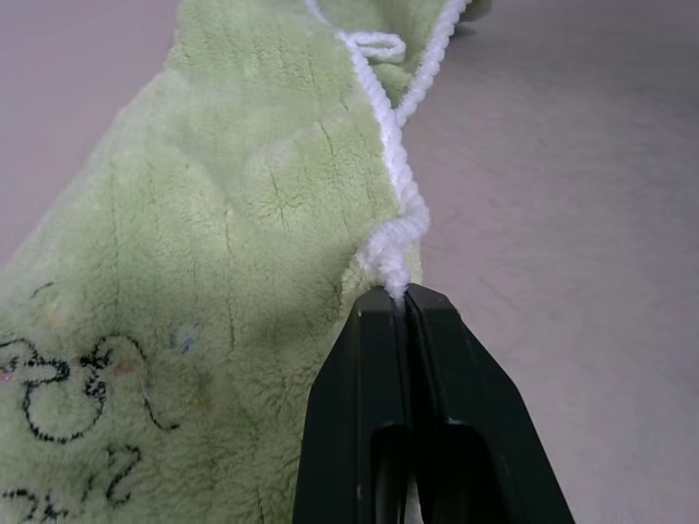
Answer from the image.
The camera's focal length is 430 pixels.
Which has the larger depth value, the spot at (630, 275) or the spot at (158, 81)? Of the spot at (630, 275) and the spot at (158, 81), the one with the larger depth is the spot at (158, 81).
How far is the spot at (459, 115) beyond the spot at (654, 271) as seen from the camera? The depth of the spot at (459, 115) exceeds that of the spot at (654, 271) by 4.9 cm.
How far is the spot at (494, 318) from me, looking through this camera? Along the camera's viewing axis, the spot at (494, 318) is 13.4 cm out.
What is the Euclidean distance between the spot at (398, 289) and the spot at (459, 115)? Taking depth into account, the spot at (398, 289) and the spot at (459, 115) are 13.7 cm apart.
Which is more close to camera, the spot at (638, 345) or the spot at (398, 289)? Looking at the spot at (638, 345) and the spot at (398, 289), the camera sits closer to the spot at (398, 289).
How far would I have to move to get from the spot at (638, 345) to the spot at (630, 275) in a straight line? distance from the spot at (638, 345) to the spot at (630, 275) is roughly 2.8 cm
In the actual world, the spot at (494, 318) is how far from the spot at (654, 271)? The spot at (494, 318) and the spot at (654, 271) are 6.4 cm apart.
